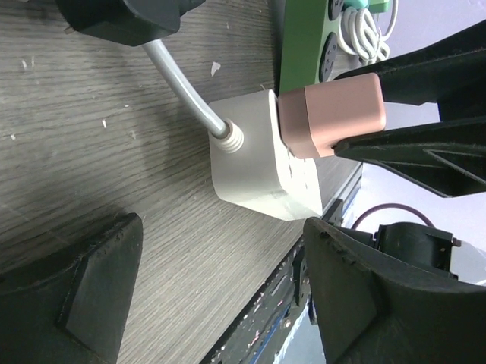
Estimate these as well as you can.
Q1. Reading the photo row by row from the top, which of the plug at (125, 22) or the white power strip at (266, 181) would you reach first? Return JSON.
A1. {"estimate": "the plug"}

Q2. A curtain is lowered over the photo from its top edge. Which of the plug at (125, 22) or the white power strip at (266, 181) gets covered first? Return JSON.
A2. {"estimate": "the plug"}

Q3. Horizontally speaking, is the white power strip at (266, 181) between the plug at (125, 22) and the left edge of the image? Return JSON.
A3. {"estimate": "no"}

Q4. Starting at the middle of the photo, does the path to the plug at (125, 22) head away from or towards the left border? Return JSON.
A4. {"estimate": "towards"}

